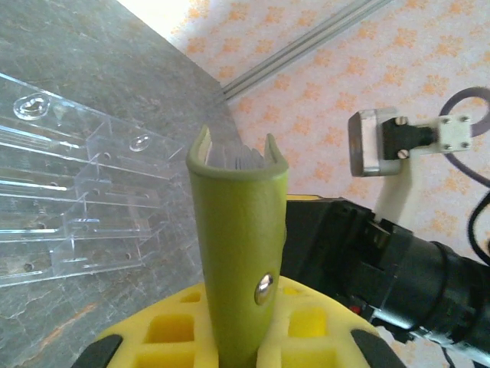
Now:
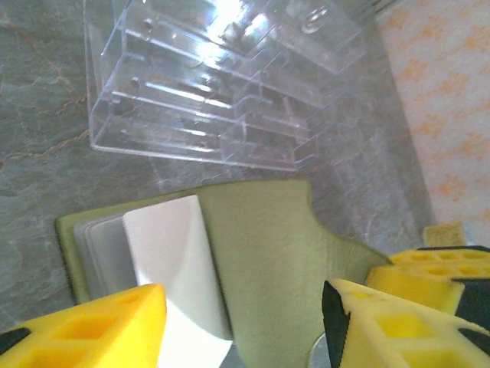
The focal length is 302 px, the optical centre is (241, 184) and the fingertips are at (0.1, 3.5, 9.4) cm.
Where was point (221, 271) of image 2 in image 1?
out of view
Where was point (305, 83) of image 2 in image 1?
[139, 189]
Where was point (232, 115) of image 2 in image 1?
[62, 233]
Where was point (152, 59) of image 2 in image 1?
out of view
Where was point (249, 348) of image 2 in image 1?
out of view
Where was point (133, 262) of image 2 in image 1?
out of view
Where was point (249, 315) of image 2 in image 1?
out of view
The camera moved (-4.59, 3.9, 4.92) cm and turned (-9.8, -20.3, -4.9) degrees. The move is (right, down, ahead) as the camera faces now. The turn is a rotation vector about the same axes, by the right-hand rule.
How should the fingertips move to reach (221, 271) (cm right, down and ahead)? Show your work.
Match in image 1: out of view, so can't triangulate
Estimated depth ≈ 17.2 cm
Right of the camera = (x - centre x) * depth / focal length = (221 - 241) * 17.2 / 302 = -1.1 cm
Down from the camera = (y - centre y) * depth / focal length = (271 - 184) * 17.2 / 302 = 5.0 cm
Offset = (right, down, depth) - fingertips = (-1.1, 5.0, 17.2) - (0.1, 3.5, 9.4) = (-1.2, 1.5, 7.8) cm
Would the fingertips close on that exact spot? no
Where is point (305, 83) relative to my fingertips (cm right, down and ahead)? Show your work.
Match in image 1: (139, 189)
Lens distortion: small
Without the rotation = (139, 189) rotated by (9.8, 20.3, 4.9) degrees = (251, 134)
Parallax in x = 251 - 305 = -54 px
Pixels from centre = 251 - 241 = 10 px
Depth = (focal length * move right - pixels from centre * move ahead) / parallax = (302 * (-4.59) - 10 * 4.92) / (-54) = (-1386.18 - 49.2) / (-54) = -1435.38 / (-54) = 26.6 cm
Right of the camera = (x - centre x) * depth / focal length = (305 - 241) * 26.6 / 302 = 5.6 cm
Down from the camera = (y - centre y) * depth / focal length = (83 - 184) * 26.6 / 302 = -8.9 cm
Offset = (right, down, depth) - fingertips = (5.6, -8.9, 26.6) - (0.1, 3.5, 9.4) = (5.5, -12.4, 17.2) cm
Would the fingertips close on that exact spot? no
